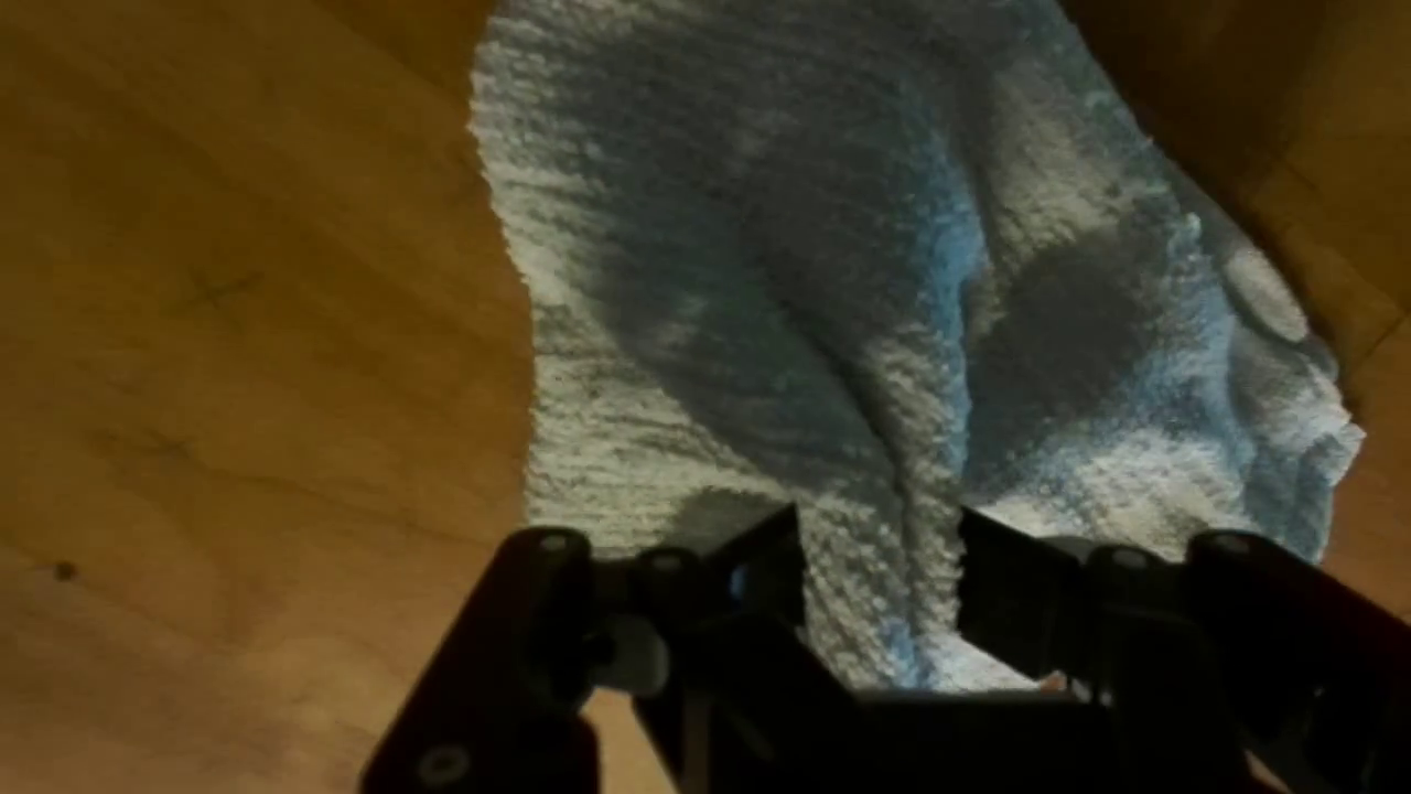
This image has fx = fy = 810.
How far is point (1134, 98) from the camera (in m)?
0.165
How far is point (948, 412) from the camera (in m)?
0.149
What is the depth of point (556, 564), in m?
0.116
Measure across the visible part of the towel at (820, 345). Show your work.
True size ≈ 17.3 cm
Endpoints: (535, 345), (1323, 345)
Apparent size = 1323 − 535 = 788 px
